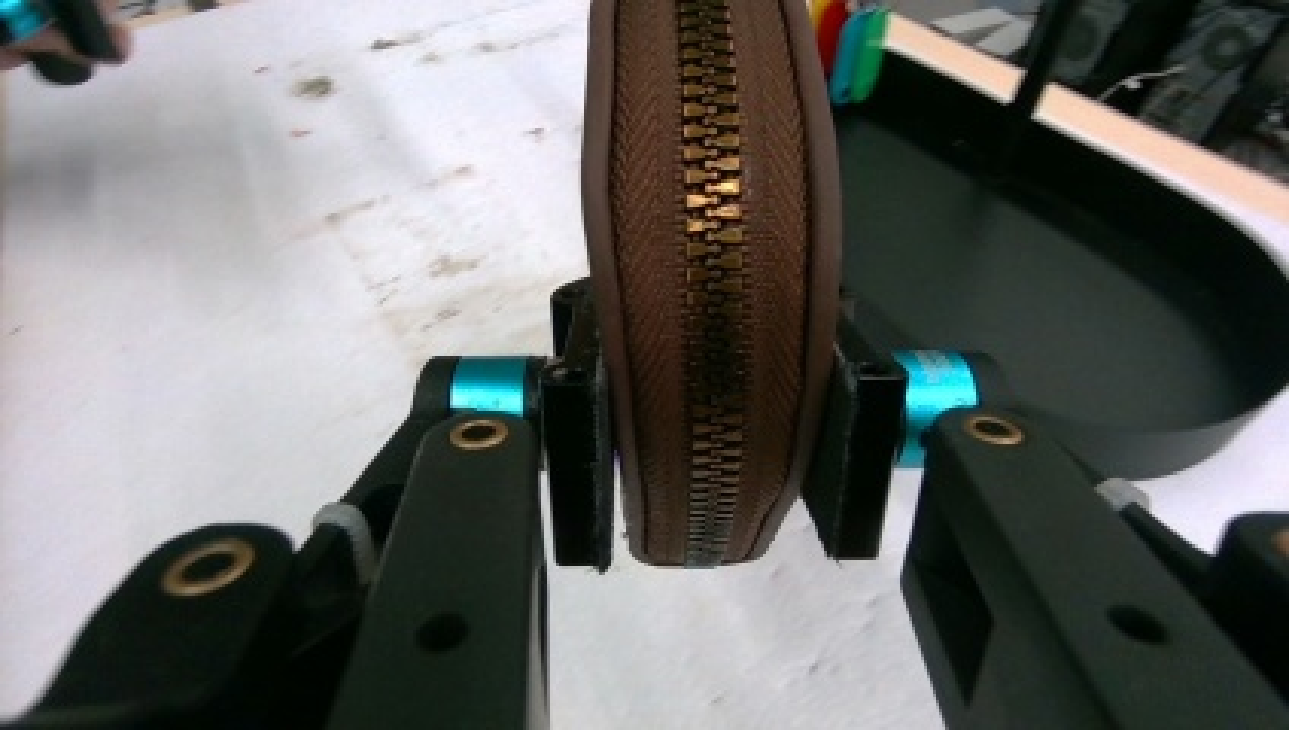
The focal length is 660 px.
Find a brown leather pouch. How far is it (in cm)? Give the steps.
Position in the image: (709, 153)
Edge pixels: (594, 282), (837, 282)
Span in pixels = 837 - 594 = 243 px
Actual span ≈ 3.0 cm
Distance = focal length × actual span / span in pixels = 660 × 3.0 / 243 = 8.1 cm
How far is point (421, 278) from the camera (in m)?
0.291
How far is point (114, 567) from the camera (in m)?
0.205
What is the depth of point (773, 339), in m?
0.083
